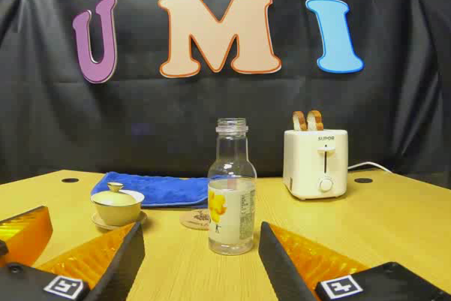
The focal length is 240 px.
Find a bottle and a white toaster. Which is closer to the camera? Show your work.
Bottle: pixel (233, 191), depth: about 27.1 cm
White toaster: pixel (316, 163), depth: about 45.6 cm
Depths: 27.1 < 45.6
Closer to the camera: bottle
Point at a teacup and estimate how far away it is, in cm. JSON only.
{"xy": [117, 209], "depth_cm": 32.5}
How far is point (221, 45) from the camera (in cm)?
67.0
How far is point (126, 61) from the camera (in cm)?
71.6
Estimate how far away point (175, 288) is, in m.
0.201
